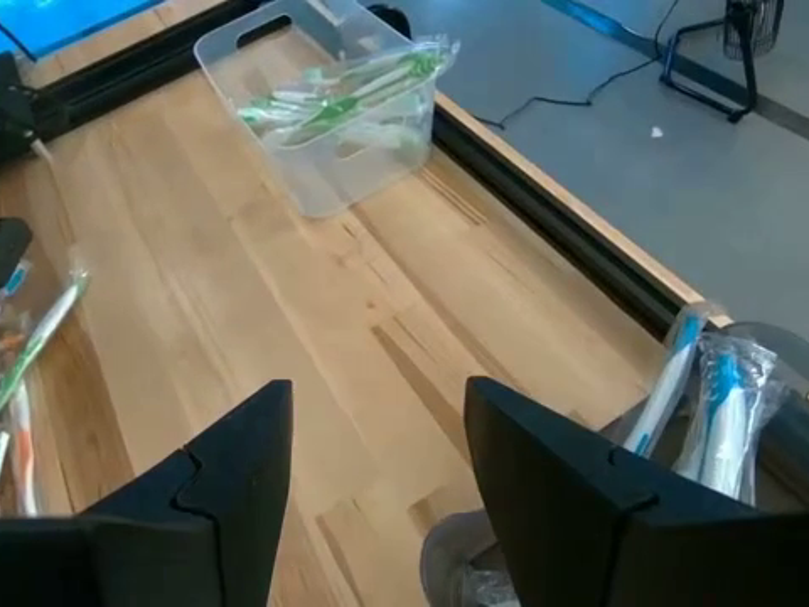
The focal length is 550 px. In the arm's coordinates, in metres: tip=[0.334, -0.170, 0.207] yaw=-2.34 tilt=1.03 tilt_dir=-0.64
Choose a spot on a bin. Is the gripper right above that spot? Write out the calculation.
Bin: pixel (334, 105)
Where the gripper would land: (444, 584)
Error right in the picture ≈ -0.045 m
Error up in the picture ≈ 0.338 m
Picture right, in the arm's axes = (cos(yaw), sin(yaw)) = (cos(-2.34), sin(-2.34)) = (-0.696, -0.718)
Picture up, in the arm's axes = (-sin(yaw), cos(yaw)) = (0.718, -0.696)
Move = error right × picture right + error up × picture up = -0.045 × (-0.696, -0.718) + 0.338 × (0.718, -0.696) = (0.274, -0.203) m
Target = tip + move = (0.334, -0.170) + (0.274, -0.203) = (0.608, -0.373) m
Length of the move = √(0.274² + (-0.203)²) = 0.341 m
Lined up (within 0.02 m)? 0.341 ≥ 0.02, so no
